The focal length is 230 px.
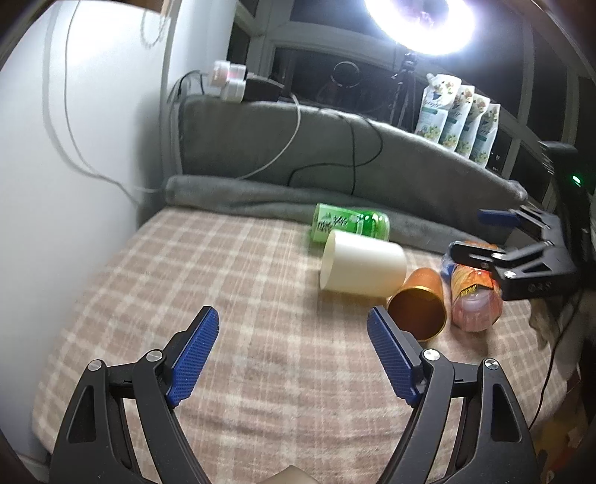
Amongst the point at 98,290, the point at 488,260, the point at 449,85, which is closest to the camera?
the point at 488,260

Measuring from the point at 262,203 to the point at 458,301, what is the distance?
34.1 centimetres

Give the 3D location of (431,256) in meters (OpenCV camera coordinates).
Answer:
(0.265, 0.017, 0.386)

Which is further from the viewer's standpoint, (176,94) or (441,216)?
(441,216)

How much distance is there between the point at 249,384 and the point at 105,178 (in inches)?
13.75

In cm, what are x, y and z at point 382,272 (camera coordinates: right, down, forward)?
(10.0, 2.8, 24.5)

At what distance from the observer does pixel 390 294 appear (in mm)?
258

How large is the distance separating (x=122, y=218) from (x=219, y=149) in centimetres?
21.8

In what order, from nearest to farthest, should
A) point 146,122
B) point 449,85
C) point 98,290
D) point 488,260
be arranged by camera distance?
point 488,260, point 98,290, point 146,122, point 449,85

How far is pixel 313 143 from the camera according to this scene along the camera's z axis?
0.361m

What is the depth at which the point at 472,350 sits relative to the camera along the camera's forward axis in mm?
214

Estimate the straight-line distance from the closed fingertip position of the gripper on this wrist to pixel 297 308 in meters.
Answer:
0.124

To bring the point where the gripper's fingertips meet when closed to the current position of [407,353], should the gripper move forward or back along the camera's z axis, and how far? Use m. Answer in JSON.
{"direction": "back", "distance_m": 0.059}

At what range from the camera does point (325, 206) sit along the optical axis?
13.05 inches

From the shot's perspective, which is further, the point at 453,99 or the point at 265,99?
the point at 453,99

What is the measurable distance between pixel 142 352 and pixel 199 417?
8.2cm

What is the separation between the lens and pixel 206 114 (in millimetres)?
341

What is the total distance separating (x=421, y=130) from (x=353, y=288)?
0.507 meters

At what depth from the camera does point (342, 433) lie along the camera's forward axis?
14.0cm

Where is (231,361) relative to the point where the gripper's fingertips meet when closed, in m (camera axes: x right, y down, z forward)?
(-0.056, 0.068, 0.053)

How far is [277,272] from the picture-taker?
0.954ft

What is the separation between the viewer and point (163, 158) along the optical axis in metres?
0.392

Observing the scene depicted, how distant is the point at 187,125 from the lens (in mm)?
351

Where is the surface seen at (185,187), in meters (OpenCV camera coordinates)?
(-0.189, -0.106, 0.361)

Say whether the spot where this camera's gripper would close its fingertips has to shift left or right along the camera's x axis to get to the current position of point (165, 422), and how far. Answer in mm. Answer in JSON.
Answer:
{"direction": "left", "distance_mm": 34}

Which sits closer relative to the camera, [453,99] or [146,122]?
[146,122]

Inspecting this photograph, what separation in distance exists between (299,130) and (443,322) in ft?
1.150
